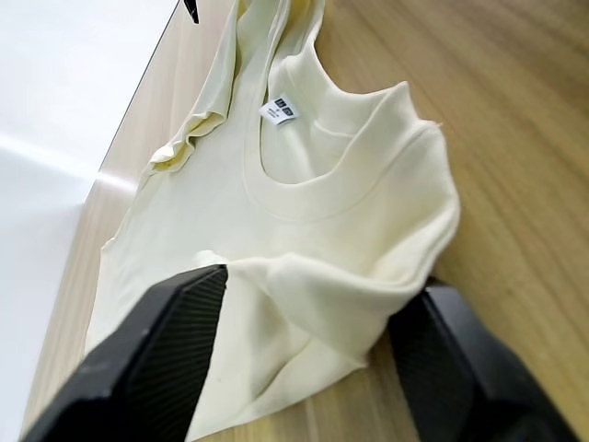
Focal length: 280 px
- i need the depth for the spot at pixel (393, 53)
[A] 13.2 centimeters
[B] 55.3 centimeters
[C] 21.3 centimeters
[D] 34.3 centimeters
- A
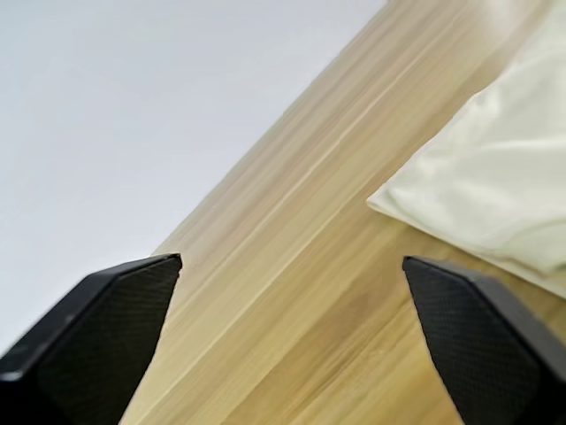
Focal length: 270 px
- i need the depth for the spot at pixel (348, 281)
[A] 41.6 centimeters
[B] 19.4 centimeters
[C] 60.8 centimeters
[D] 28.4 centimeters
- B
